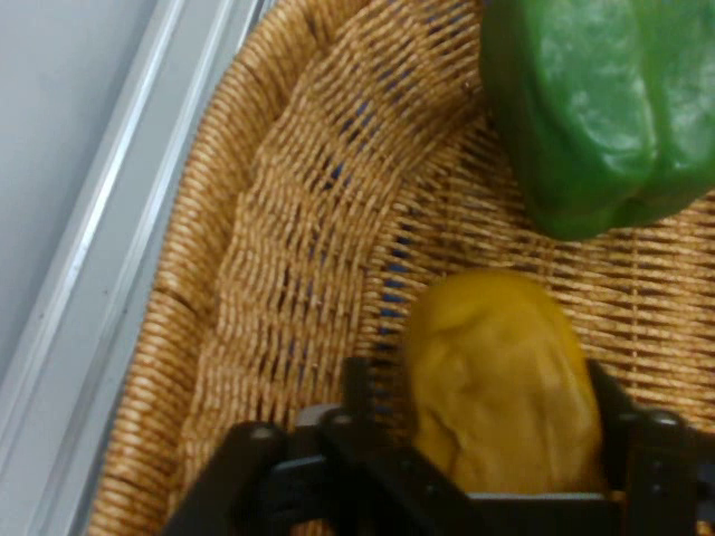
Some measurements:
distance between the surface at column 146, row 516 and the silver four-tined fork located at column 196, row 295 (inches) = no silver four-tined fork in this image
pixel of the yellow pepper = column 502, row 379
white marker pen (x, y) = no white marker pen in this image
